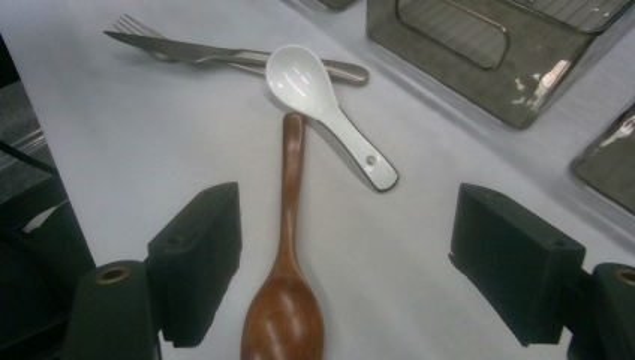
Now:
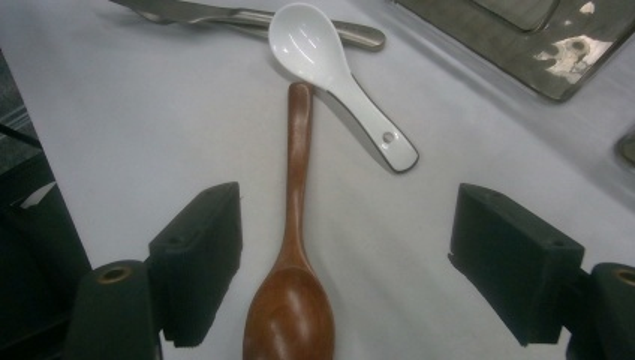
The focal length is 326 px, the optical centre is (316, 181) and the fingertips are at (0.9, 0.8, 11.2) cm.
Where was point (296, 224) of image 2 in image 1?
[289, 238]
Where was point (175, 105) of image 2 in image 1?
[181, 133]
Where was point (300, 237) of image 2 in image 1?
[293, 249]
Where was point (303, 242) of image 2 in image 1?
[295, 253]
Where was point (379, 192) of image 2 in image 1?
[364, 209]
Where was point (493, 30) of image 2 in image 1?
[461, 68]
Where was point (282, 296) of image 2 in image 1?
[277, 302]
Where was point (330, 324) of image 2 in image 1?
[320, 327]
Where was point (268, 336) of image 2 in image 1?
[265, 339]
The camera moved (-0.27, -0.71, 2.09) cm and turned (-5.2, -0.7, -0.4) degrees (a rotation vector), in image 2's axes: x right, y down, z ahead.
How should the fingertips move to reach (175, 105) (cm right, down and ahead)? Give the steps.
Same point in image 1: (181, 133)
Lens distortion: small
Corrected for the turn = (181, 133) rotated by (5.2, 0.7, 0.4) degrees = (184, 102)
Shift in x = 184 - 175 = 9 px, too small to triangulate
Depth by eye: about 22.2 cm
Right of the camera = (x - centre x) * depth / focal length = (175 - 316) * 22.2 / 326 = -9.6 cm
Down from the camera = (y - centre y) * depth / focal length = (105 - 181) * 22.2 / 326 = -5.2 cm
Offset = (right, down, depth) - fingertips = (-9.6, -5.2, 22.2) - (0.9, 0.8, 11.2) = (-10.5, -6.0, 11.0) cm
Would the fingertips close on that exact spot? no
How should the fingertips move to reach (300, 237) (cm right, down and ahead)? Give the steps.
Same point in image 1: (293, 249)
Lens distortion: small
Corrected for the turn = (293, 249) rotated by (5.2, 0.7, 0.4) degrees = (297, 218)
Shift in y = 218 - 237 = -19 px
Pixels from centre = 218 - 181 = 37 px
Depth = (focal length * move down - pixels from centre * move ahead) / shift = (326 * (-0.71) - 37 * 2.09) / (-19) = (-231.46 - 77.33) / (-19) = -308.79 / (-19) = 16.3 cm
Right of the camera = (x - centre x) * depth / focal length = (300 - 316) * 16.3 / 326 = -0.8 cm
Down from the camera = (y - centre y) * depth / focal length = (237 - 181) * 16.3 / 326 = 2.8 cm
Offset = (right, down, depth) - fingertips = (-0.8, 2.8, 16.3) - (0.9, 0.8, 11.2) = (-1.7, 2.0, 5.1) cm
Would the fingertips close on that exact spot? no
